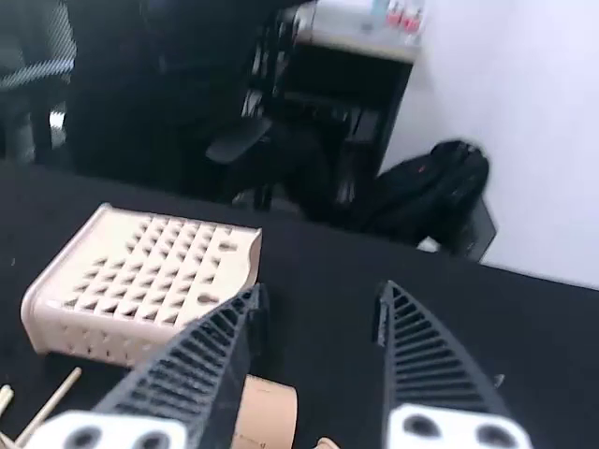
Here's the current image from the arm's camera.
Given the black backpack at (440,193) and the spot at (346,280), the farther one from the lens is the black backpack at (440,193).
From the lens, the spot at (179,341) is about 10.2cm away.
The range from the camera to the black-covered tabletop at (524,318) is 43.6cm.
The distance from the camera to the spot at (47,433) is 7.3cm.
